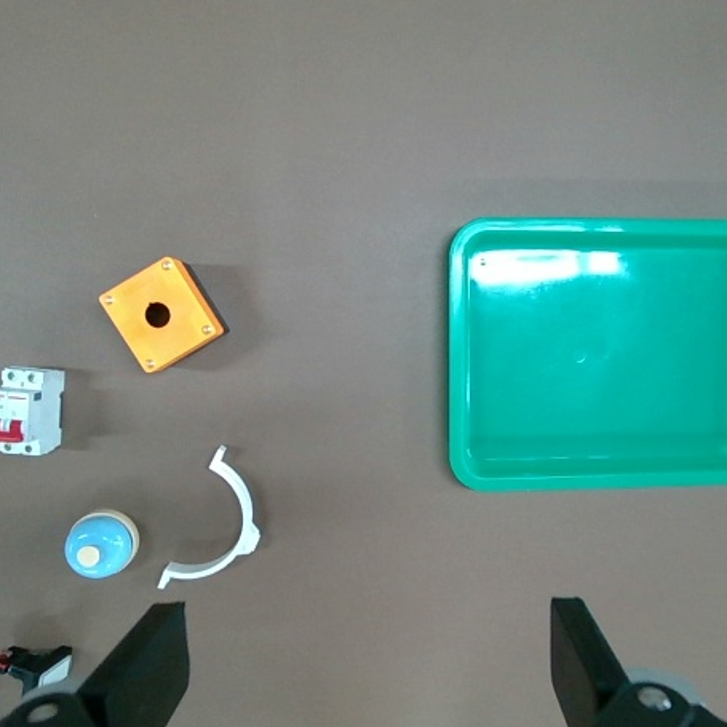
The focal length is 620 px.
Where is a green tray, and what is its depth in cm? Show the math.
Pixel: (614, 342)
Endpoints: (615, 219), (615, 486)
Apparent size = 486 - 219 = 267 px
Real size ≈ 26.3 cm
Depth = focal length × real size / apparent size = 620 × 26.3 / 267 = 61.1 cm
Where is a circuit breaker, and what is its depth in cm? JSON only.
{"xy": [24, 406], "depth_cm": 53.1}
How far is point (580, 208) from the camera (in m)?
0.61
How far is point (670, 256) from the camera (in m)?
0.63
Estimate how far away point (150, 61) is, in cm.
57.0
